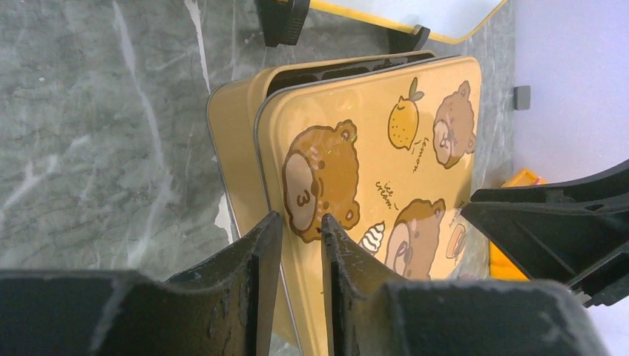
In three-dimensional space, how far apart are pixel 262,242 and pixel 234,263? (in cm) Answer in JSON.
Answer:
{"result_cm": 1.8}
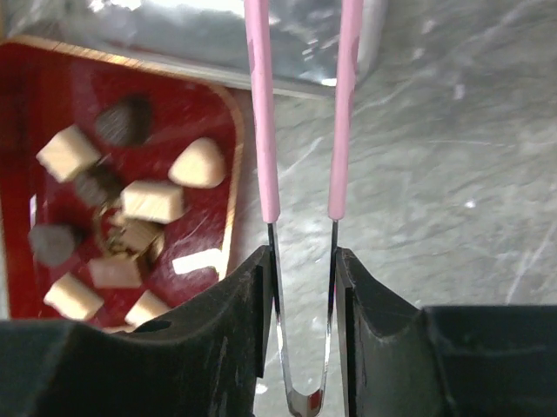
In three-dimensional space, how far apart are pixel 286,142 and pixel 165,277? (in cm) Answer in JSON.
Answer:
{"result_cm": 14.1}
